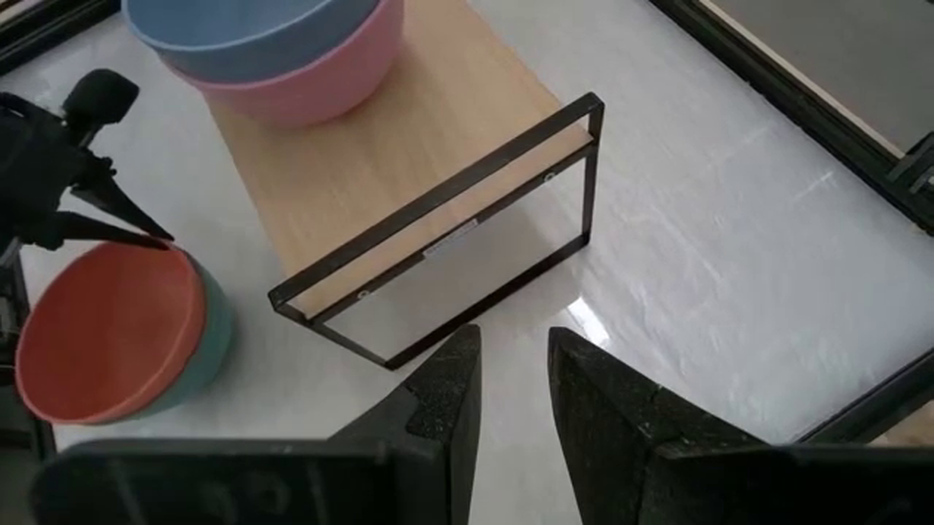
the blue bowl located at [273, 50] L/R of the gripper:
left
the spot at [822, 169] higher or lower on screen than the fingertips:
higher
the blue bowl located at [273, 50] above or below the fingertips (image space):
above
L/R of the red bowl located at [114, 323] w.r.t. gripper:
left
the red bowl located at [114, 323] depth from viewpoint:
0.392 m
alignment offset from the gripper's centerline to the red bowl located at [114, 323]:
left 0.316 m, down 0.131 m
